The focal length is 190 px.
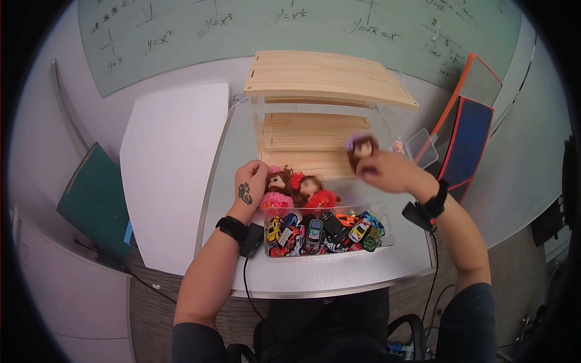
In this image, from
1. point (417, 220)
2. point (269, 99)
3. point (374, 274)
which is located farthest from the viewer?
point (269, 99)

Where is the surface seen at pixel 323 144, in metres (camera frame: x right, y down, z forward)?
(0.081, -0.103, 0.489)

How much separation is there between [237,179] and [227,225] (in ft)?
0.33

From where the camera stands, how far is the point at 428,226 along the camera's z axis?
0.936 ft

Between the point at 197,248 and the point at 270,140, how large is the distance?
1.048 feet

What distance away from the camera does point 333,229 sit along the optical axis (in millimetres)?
348

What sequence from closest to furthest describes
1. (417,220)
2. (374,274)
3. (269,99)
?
1. (417,220)
2. (374,274)
3. (269,99)

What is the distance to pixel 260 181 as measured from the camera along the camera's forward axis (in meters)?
0.38

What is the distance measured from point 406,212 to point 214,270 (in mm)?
375

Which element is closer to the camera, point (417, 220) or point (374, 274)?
point (417, 220)

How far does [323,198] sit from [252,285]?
24.2 cm

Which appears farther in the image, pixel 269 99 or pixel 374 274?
pixel 269 99

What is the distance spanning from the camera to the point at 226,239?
0.33 metres

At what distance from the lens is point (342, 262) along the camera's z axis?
36.4 centimetres

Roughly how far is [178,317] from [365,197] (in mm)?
506

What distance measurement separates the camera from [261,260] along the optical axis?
0.37m

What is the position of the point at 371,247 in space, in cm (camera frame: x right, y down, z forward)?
(14.3, 11.7, 30.3)

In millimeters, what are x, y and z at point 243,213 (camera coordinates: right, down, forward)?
(-99, 62, 360)

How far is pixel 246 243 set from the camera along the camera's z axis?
1.129 ft

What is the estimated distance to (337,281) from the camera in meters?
0.34

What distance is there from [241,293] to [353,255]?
0.26m

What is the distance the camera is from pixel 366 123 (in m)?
0.49
